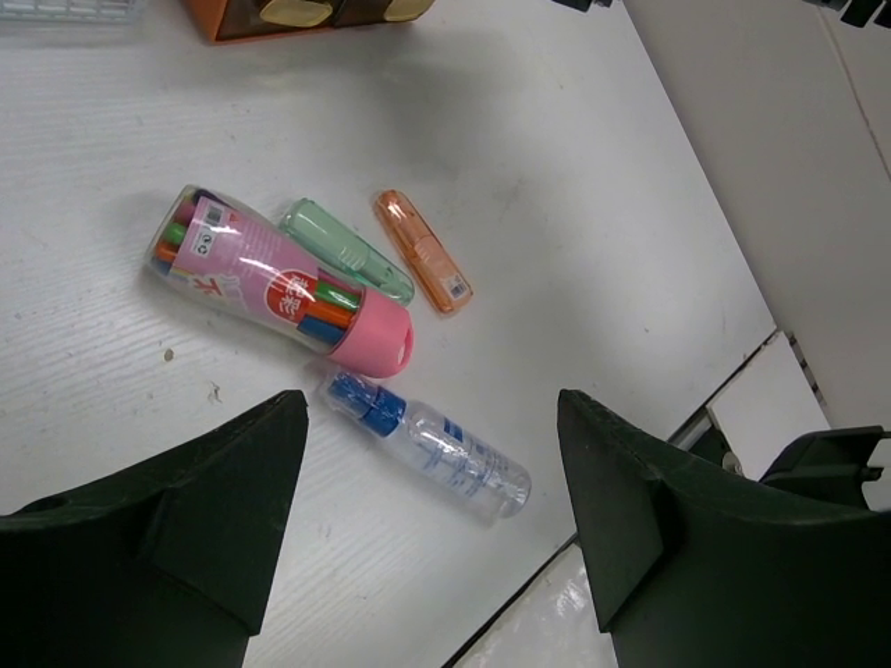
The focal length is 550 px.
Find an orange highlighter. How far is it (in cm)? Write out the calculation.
Pixel: (423, 251)
Edge pixels: (384, 191), (459, 308)
Apparent size = sqrt((459 - 384)^2 + (308 - 191)^2) = 139 px
Actual size ≈ 8.6 cm
Depth = focal length * actual size / apparent size = 550 * 8.6 / 139 = 34.0 cm
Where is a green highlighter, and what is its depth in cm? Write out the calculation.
Pixel: (345, 251)
Edge pixels: (289, 209), (411, 301)
Apparent size = sqrt((411 - 289)^2 + (301 - 209)^2) = 153 px
Actual size ≈ 8.6 cm
Depth = focal length * actual size / apparent size = 550 * 8.6 / 153 = 30.9 cm
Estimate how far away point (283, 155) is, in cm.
31.2
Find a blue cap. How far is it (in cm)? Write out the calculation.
Pixel: (379, 411)
Edge pixels: (330, 384), (400, 422)
Apparent size = sqrt((400 - 330)^2 + (422 - 384)^2) = 80 px
Actual size ≈ 4.1 cm
Depth = focal length * actual size / apparent size = 550 * 4.1 / 80 = 28.2 cm
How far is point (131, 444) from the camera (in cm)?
23.6
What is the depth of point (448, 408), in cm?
33.2
